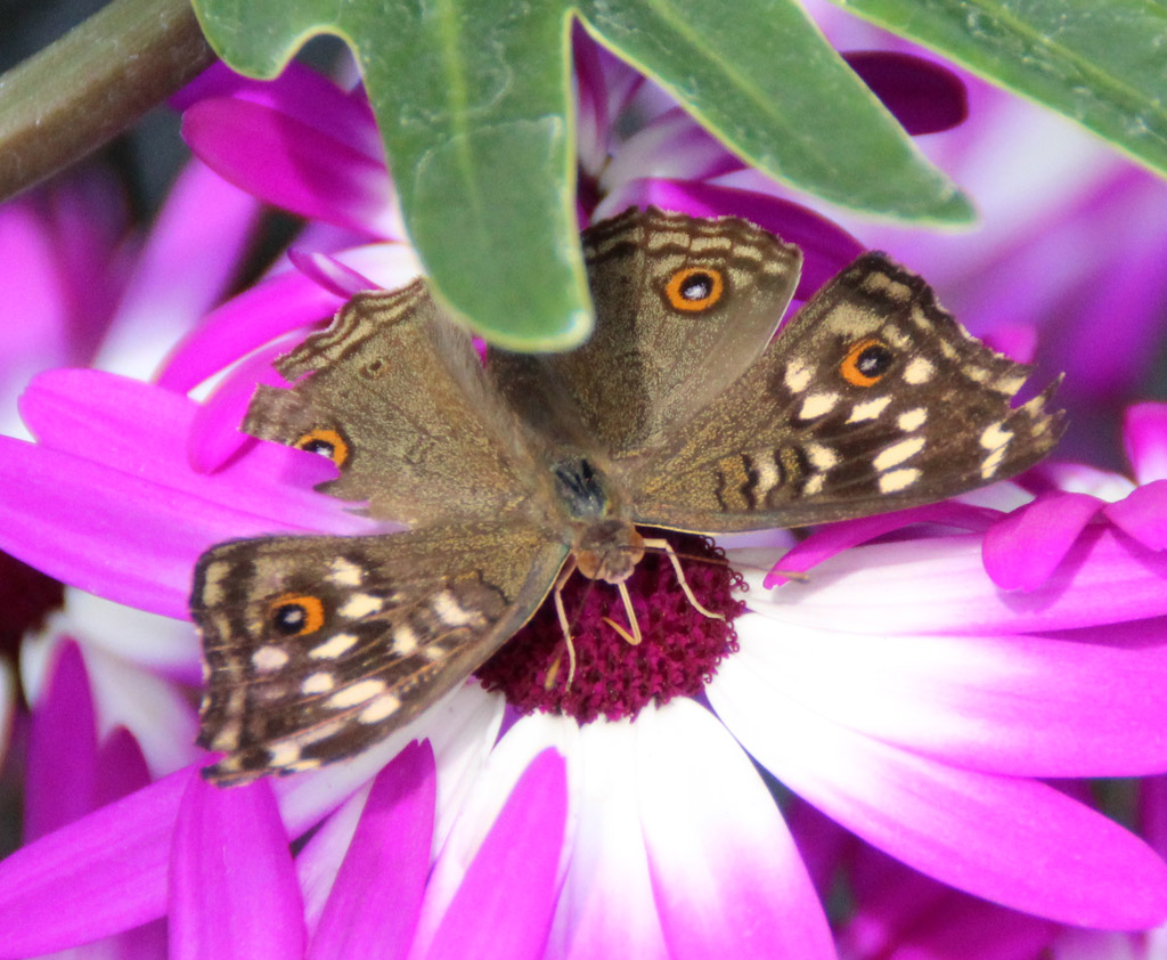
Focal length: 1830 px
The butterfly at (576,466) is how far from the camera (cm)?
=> around 10.7 centimetres
